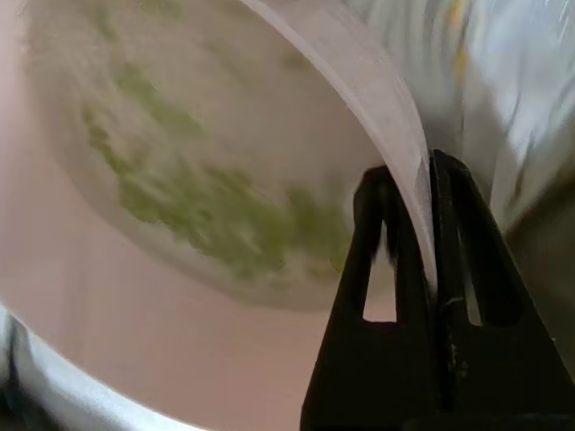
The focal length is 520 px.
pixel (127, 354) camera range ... 0.188 m
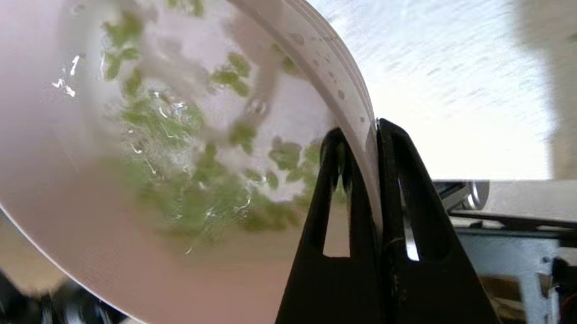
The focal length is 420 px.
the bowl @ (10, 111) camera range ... 0.170 m
